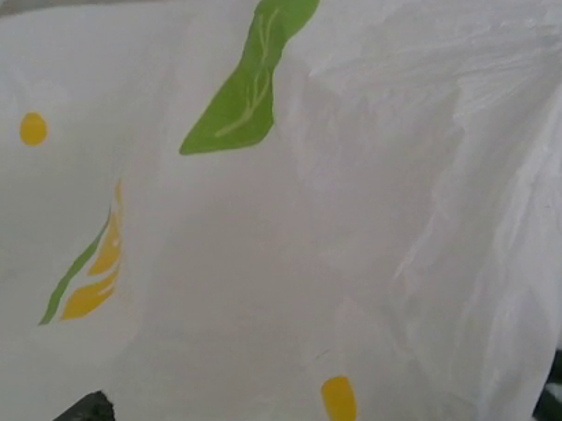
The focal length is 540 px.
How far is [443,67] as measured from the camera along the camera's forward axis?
0.960 ft

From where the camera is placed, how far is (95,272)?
0.255 meters

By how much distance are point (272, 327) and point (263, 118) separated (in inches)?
4.37

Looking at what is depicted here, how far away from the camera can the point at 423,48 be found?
306 mm

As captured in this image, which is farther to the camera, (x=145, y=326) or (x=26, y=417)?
(x=145, y=326)

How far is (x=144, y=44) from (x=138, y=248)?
0.408 feet

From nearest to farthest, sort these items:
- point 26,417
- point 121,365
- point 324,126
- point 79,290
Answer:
point 26,417 < point 121,365 < point 79,290 < point 324,126

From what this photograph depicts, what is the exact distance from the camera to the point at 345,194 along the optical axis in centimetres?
26.2

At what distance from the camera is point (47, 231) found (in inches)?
10.50

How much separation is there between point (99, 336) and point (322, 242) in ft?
0.365

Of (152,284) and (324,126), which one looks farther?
(324,126)

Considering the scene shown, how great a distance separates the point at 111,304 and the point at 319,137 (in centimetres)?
13.1

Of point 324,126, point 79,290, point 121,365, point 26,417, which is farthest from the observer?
point 324,126

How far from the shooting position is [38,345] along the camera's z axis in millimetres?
233

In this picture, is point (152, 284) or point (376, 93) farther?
point (376, 93)

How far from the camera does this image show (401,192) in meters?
0.251

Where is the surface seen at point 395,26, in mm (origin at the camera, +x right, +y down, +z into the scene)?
(67, -107, 319)

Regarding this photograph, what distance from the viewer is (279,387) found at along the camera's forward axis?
9.37 inches

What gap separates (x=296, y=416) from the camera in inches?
9.14

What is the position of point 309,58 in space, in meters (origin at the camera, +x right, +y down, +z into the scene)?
(0.016, -0.085, 0.304)

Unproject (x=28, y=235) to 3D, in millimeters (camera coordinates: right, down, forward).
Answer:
(-127, 13, 264)

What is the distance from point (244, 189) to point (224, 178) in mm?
12

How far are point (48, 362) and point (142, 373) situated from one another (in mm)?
41
